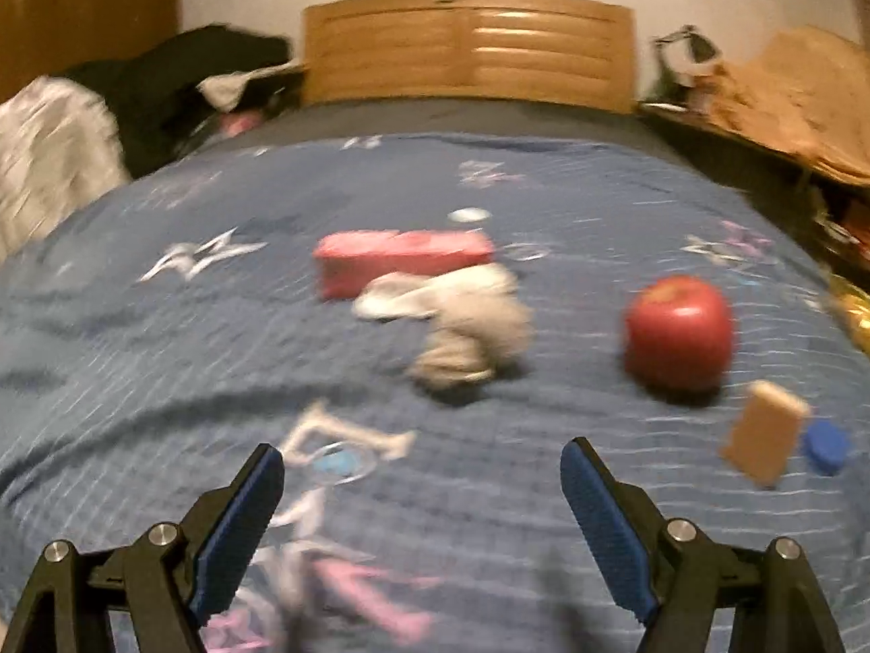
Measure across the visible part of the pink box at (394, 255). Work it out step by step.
Physical span ≈ 13.9 cm
Edges: (319, 270), (489, 238)
Apparent span = √((489 - 319)² + (270 - 238)²) = 173 px
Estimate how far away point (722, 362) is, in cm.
20.2
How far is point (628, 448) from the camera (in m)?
0.199
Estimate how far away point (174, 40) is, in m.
1.298
